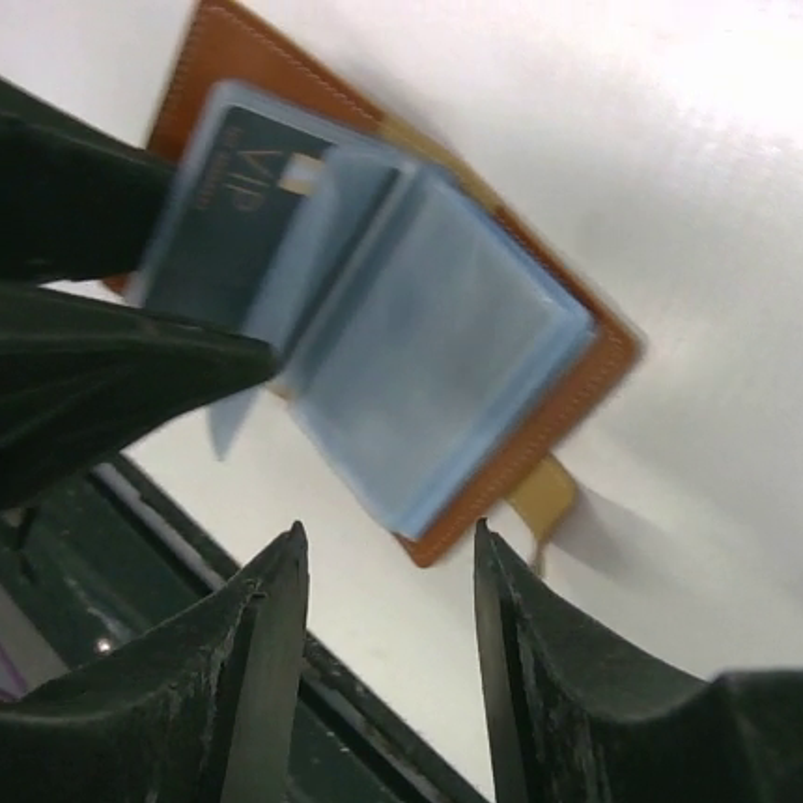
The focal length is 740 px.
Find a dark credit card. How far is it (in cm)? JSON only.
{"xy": [262, 163], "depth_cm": 18.7}
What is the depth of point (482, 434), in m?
0.209
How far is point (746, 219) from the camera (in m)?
0.170
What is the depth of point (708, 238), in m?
0.176
